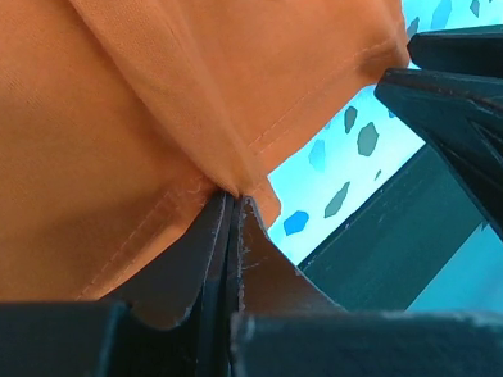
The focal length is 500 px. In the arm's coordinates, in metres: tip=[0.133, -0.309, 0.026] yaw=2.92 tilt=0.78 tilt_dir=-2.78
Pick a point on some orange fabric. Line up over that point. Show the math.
Orange fabric: at (112, 8)
Spot straight below the gripper: (203, 181)
Gap right in the picture ≈ -0.028 m
Gap up in the picture ≈ 0.060 m
Picture right, in the arm's axes = (cos(yaw), sin(yaw)) = (cos(2.92), sin(2.92)) = (-0.976, 0.220)
Picture up, in the arm's axes = (-sin(yaw), cos(yaw)) = (-0.220, -0.976)
Move = gap right × picture right + gap up × picture up = -0.028 × (-0.976, 0.220) + 0.060 × (-0.220, -0.976) = (0.014, -0.065) m
Goal = tip + move = (0.133, -0.309) + (0.014, -0.065) = (0.147, -0.374) m
Distance to move = √(0.014² + (-0.065)²) = 0.066 m
Lined up before moving (within 0.02 m)? 0.066 ≥ 0.02, so no
